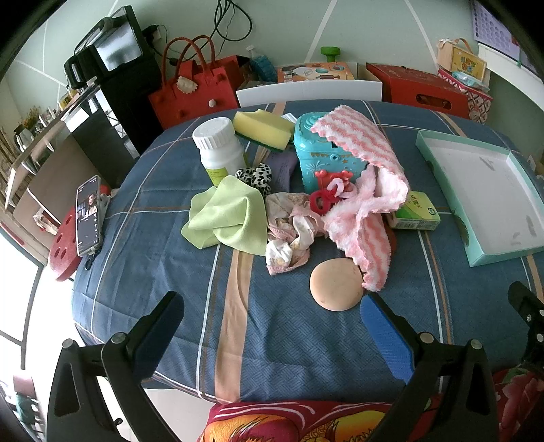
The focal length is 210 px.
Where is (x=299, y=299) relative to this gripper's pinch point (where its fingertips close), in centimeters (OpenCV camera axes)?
(2.7, 2.7, 5.8)

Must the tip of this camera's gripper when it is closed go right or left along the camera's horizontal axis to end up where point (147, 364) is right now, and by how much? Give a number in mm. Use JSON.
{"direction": "left", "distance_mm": 48}

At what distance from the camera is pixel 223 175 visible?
255 millimetres

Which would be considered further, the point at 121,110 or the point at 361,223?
the point at 121,110

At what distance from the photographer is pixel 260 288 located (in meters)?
0.20

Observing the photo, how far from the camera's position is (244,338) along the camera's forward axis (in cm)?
17.6

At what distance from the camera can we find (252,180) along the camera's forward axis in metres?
0.23

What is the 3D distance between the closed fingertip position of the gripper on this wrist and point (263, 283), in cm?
7.6

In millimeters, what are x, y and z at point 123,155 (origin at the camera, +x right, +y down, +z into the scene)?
(-635, -338, 690)

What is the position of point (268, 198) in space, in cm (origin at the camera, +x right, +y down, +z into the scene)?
(-0.3, -3.8, 21.8)

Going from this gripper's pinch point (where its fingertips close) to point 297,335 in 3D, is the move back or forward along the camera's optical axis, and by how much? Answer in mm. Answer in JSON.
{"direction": "forward", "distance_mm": 39}

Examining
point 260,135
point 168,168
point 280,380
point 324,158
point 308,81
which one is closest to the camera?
point 280,380

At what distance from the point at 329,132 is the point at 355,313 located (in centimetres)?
17.1

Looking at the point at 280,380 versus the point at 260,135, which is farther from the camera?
the point at 260,135

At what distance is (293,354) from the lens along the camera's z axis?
15.9 centimetres

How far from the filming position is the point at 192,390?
154 millimetres

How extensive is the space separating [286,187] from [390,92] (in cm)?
52.0

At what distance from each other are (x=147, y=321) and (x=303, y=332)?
0.14 meters

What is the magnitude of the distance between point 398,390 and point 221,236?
24.2cm

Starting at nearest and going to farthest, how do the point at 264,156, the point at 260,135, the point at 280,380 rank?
the point at 280,380, the point at 260,135, the point at 264,156

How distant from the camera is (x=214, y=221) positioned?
0.739 feet

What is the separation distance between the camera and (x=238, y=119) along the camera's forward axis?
22.9 cm

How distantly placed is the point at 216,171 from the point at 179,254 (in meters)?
0.12

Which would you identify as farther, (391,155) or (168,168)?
(168,168)

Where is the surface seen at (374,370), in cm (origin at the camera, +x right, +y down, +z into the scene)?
(8.8, 11.7, 13.4)

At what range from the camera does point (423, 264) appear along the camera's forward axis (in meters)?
0.17

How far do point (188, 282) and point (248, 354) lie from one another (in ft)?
0.35
